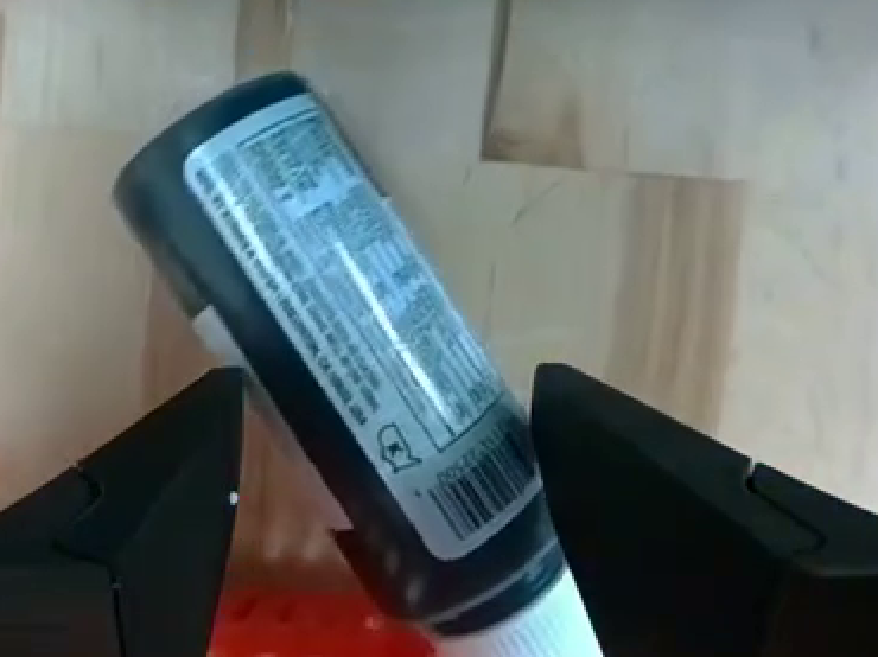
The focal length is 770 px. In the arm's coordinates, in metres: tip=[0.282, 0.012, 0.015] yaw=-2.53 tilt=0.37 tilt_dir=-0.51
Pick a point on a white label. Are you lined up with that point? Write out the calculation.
White label: pixel (335, 340)
Going straight down, the gripper lands at: (405, 405)
Offset right in the picture: about -0.007 m
Offset up in the picture: about 0.011 m
Picture right, in the arm's axes = (cos(yaw), sin(yaw)) = (cos(-2.53), sin(-2.53)) = (-0.819, -0.574)
Picture up, in the arm's axes = (-sin(yaw), cos(yaw)) = (0.574, -0.819)
Move = offset right * picture right + offset up * picture up = -0.007 * (-0.819, -0.574) + 0.011 * (0.574, -0.819) = (0.012, -0.005) m
Target = tip + move = (0.282, 0.012) + (0.012, -0.005) = (0.294, 0.007) m
Distance to move = sqrt(0.012^2 + (-0.005)^2) = 0.013 m
Lined up (within 0.02 m)? 0.013 < 0.02, so yes
